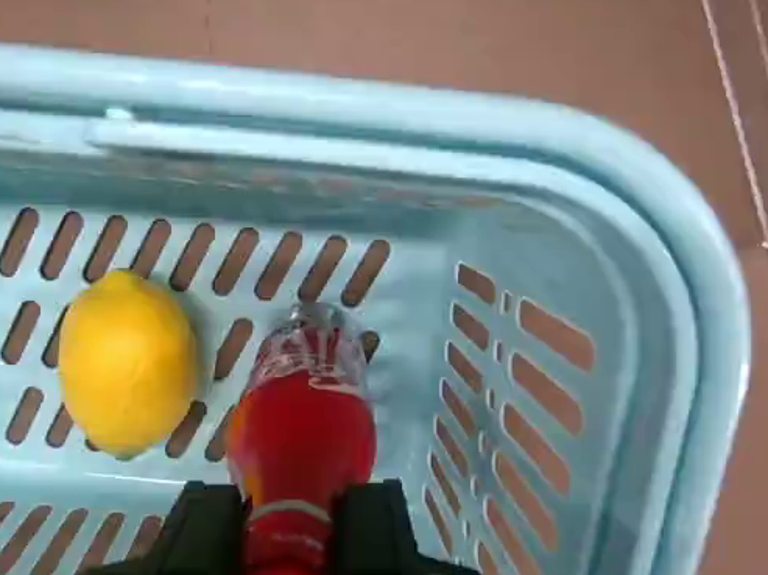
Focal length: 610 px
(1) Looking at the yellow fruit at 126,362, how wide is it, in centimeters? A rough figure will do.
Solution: about 7 cm
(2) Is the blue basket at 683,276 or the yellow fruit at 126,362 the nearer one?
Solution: the blue basket
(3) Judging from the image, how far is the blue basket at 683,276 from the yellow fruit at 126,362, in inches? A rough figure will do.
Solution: about 8 in
